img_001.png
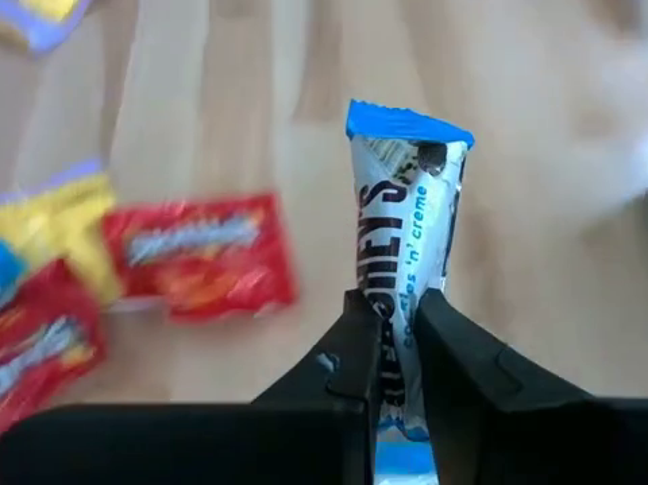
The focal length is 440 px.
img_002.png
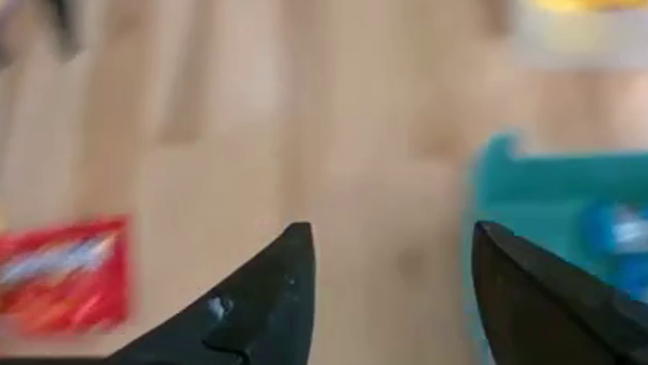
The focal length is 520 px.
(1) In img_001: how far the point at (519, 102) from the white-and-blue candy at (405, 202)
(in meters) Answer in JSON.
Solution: {"result_m": 0.213}
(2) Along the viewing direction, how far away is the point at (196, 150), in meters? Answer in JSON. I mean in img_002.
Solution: {"result_m": 0.345}
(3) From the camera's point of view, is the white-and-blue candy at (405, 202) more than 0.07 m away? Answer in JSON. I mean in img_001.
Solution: {"result": true}
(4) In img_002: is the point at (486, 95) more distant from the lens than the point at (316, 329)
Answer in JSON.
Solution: {"result": true}
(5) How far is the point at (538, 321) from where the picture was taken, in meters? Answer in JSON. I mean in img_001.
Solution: {"result_m": 0.203}
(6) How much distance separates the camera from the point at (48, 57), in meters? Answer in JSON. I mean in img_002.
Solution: {"result_m": 0.382}
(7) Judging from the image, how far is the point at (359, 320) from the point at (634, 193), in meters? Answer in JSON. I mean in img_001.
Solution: {"result_m": 0.230}
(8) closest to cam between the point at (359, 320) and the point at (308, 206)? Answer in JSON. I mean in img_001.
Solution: {"result": "point at (359, 320)"}
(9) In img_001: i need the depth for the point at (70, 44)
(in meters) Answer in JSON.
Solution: {"result_m": 0.284}
